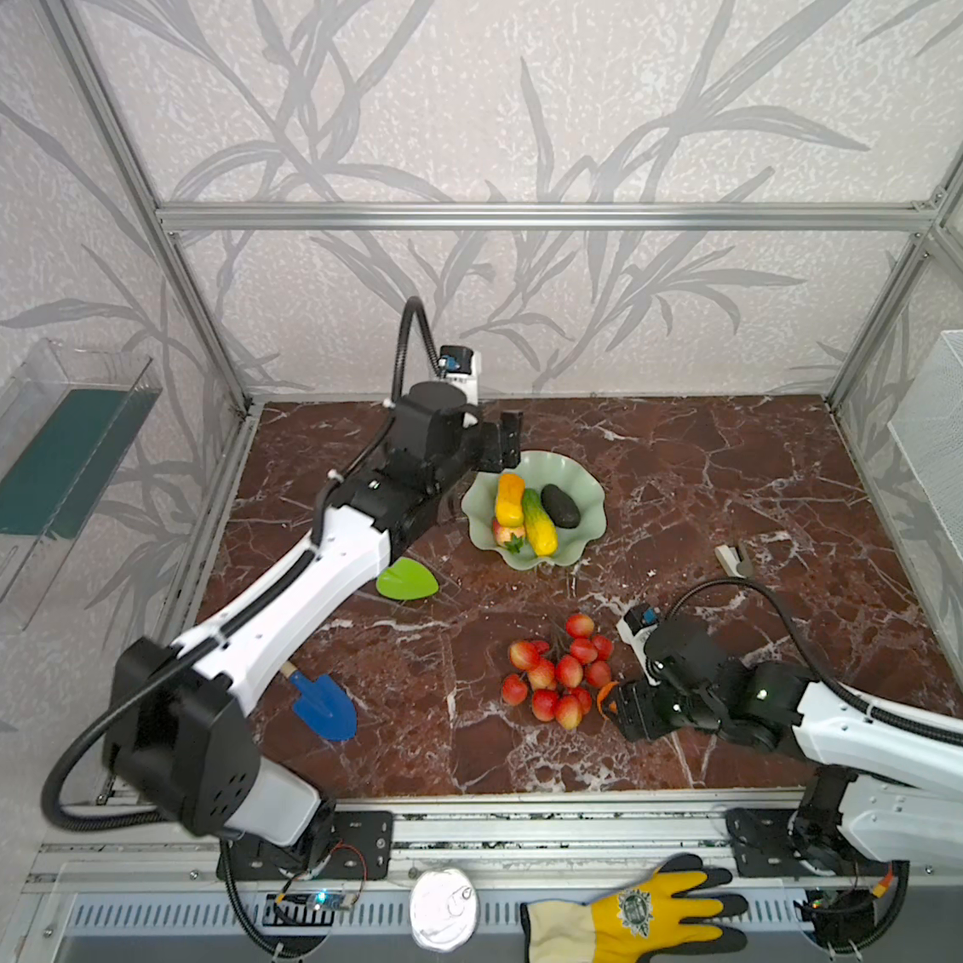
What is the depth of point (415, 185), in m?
0.94
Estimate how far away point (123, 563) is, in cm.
92.4
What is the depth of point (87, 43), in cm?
78.4
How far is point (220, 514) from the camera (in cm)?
109.2
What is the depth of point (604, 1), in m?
0.77
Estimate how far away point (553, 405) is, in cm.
122.9
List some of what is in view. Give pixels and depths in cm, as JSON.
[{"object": "white round tape roll", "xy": [444, 901], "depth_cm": 67.2}, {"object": "blue toy shovel", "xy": [322, 701], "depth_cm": 86.0}, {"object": "yellow black work glove", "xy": [667, 915], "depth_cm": 69.3}]
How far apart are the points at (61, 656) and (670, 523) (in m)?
0.89
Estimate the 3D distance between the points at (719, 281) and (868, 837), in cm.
82.8
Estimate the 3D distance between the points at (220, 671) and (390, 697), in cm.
47.9
